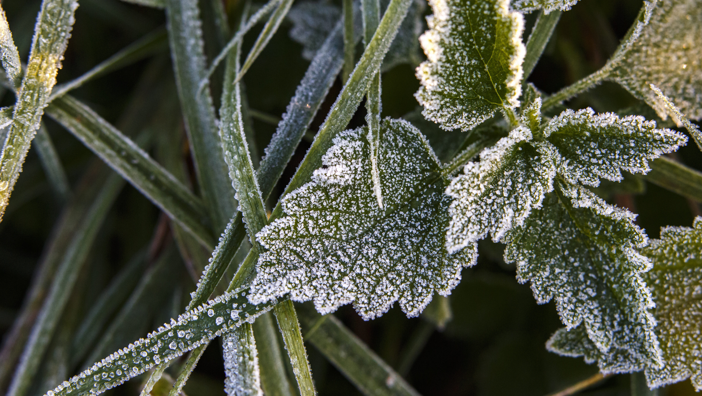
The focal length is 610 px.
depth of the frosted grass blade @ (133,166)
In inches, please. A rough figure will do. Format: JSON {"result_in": 5}
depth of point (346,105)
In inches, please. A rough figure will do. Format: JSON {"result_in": 4}
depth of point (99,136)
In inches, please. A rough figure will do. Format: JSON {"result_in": 4}
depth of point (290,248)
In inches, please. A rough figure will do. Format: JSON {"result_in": 4}
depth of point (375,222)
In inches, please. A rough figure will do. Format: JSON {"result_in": 4}
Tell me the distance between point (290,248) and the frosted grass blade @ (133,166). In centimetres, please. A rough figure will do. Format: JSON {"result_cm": 4}
